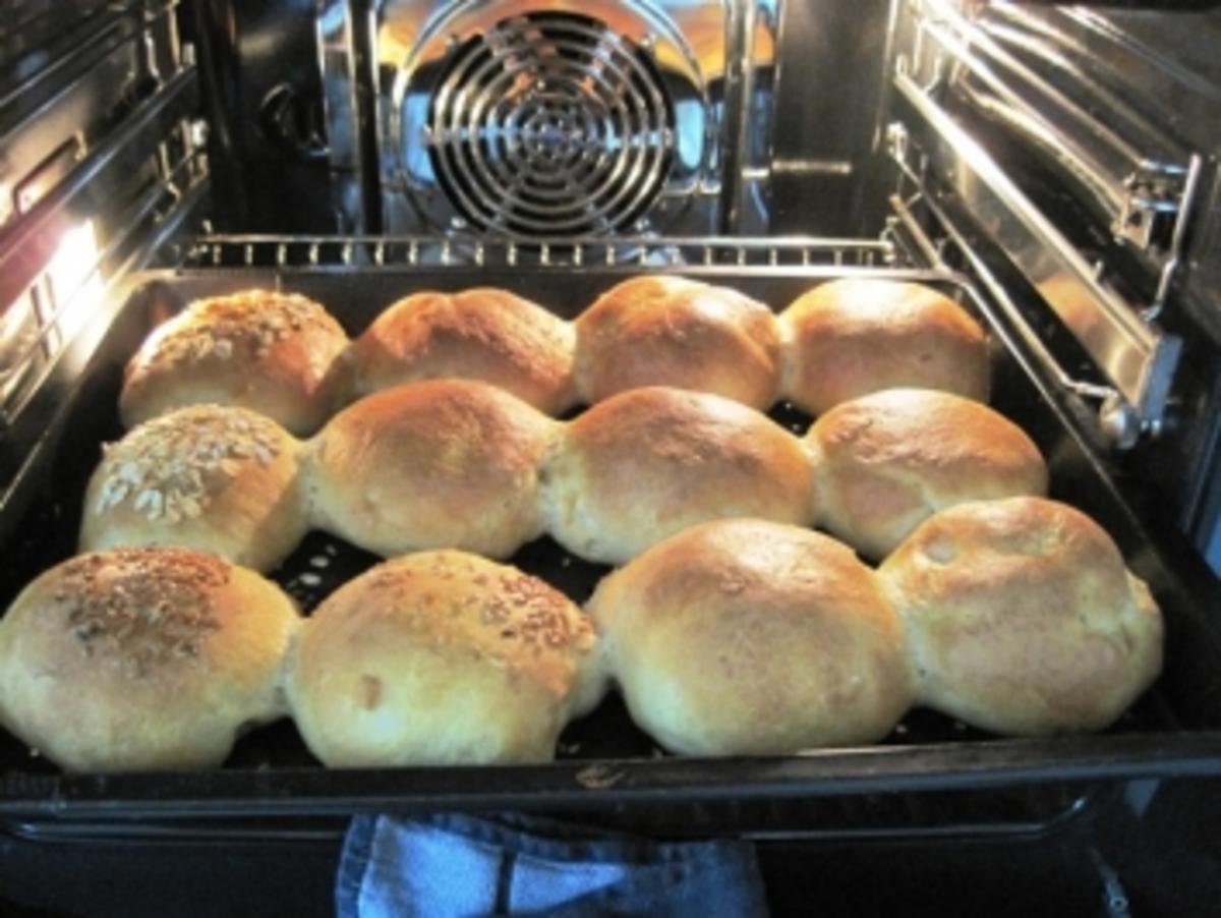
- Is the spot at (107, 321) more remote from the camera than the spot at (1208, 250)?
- yep
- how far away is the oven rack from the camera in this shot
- That's 43.1 inches.
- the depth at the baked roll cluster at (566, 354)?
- Looks like 37.9 inches.
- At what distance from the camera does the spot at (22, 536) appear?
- It's 33.2 inches away.
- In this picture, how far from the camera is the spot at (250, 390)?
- About 36.6 inches from the camera.
